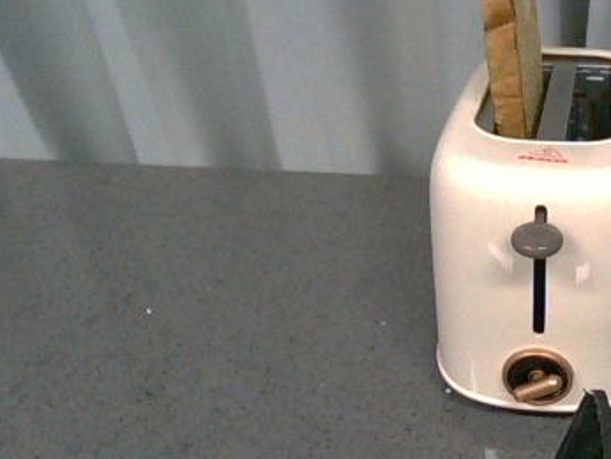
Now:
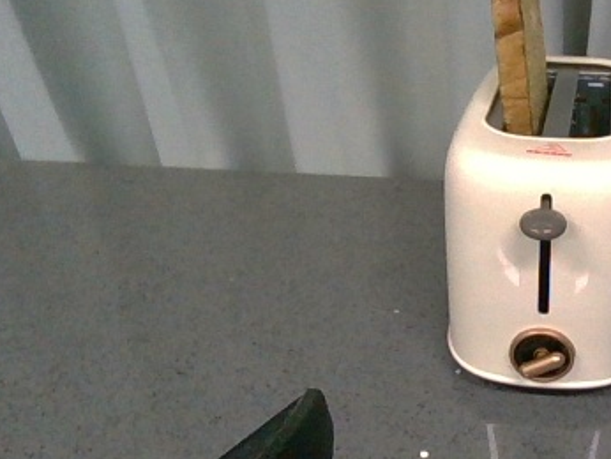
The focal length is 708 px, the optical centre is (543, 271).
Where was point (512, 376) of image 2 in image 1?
[506, 399]
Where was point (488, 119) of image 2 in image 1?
[477, 120]
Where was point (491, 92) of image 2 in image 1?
[481, 90]
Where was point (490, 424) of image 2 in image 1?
[482, 450]
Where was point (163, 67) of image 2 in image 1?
[136, 61]
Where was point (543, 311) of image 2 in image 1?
[538, 331]
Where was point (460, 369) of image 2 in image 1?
[450, 389]
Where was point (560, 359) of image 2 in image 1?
[557, 382]
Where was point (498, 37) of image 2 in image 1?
[488, 30]
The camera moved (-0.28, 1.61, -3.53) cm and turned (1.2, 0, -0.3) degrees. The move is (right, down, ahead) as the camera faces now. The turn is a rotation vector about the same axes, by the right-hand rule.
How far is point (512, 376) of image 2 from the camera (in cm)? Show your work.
In image 1: (506, 399)
Lens distortion: small
Without the rotation = (506, 399) rotated by (-1.2, 0, 0.3) degrees = (505, 414)
Disparity in y = 414 - 376 = 38 px
Pixels from centre = 414 - 271 = 143 px
Depth = (focal length * move down - pixels from centre * move ahead) / disparity = (708 * 1.61 - 143 * (-3.53)) / 38 = (1139.88 - (-504.79)) / 38 = 1644.67 / 38 = 43.3 cm
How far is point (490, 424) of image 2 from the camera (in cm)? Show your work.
In image 1: (482, 450)
Lens distortion: small
Without the rotation = (482, 450) rotated by (-1.2, 0, 0.3) degrees = (481, 466)
Disparity in y = 466 - 424 = 42 px
Pixels from centre = 466 - 271 = 195 px
Depth = (focal length * move down - pixels from centre * move ahead) / disparity = (708 * 1.61 - 195 * (-3.53)) / 42 = (1139.88 - (-688.35)) / 42 = 1828.23 / 42 = 43.5 cm
